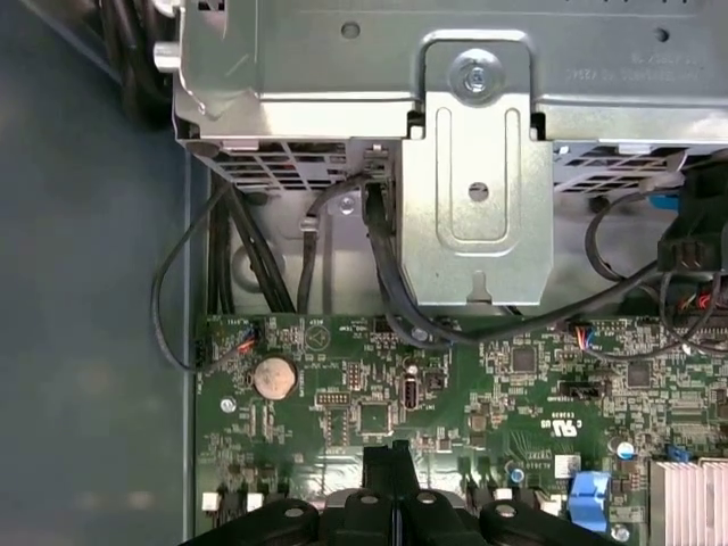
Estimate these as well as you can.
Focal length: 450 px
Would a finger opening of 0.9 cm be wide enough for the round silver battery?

No.

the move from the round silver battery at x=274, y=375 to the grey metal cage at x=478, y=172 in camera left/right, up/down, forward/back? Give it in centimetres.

Right: 7.8 cm; up: 8.0 cm; back: 7.5 cm.

